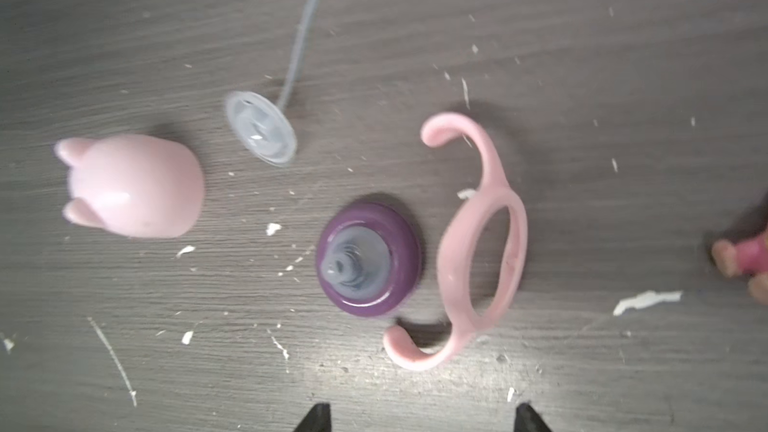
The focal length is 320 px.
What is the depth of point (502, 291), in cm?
18.6
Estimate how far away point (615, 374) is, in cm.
18.0
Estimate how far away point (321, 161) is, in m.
0.218
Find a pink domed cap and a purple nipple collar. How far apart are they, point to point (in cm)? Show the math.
Pink domed cap: pixel (135, 187), depth ≈ 20.0 cm
Purple nipple collar: pixel (369, 259), depth ≈ 18.9 cm
Difference in the image plane ≈ 15.2 cm
Depth difference = 20.0 − 18.9 = 1.1 cm
Distance = √(difference in the image plane² + depth difference²) = √(15.2² + 1.1²) = 15.2 cm
